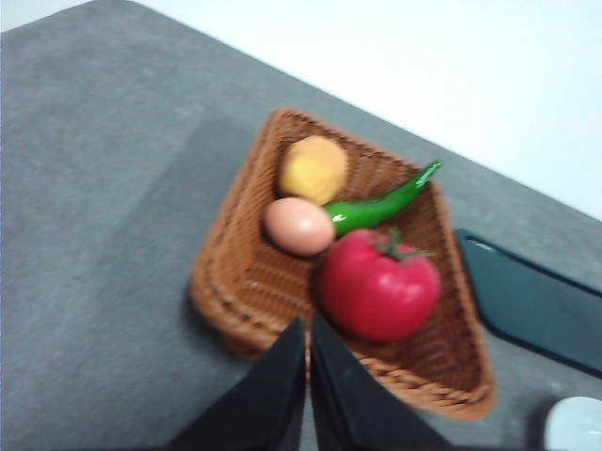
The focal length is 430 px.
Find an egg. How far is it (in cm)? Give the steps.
Pixel: (298, 226)
Endpoints: (262, 226), (333, 226)
Apparent span = 333 - 262 = 71 px
Physical span ≈ 5.7 cm
Depth = focal length × physical span / apparent span = 430 × 5.7 / 71 = 34.5 cm
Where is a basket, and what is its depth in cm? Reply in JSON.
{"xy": [236, 283], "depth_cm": 30.2}
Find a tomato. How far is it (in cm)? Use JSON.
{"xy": [378, 287], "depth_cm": 27.1}
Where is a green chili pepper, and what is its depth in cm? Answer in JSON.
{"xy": [381, 206], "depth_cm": 41.6}
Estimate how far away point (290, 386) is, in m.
0.088
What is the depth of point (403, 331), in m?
0.286
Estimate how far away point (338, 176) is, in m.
0.390
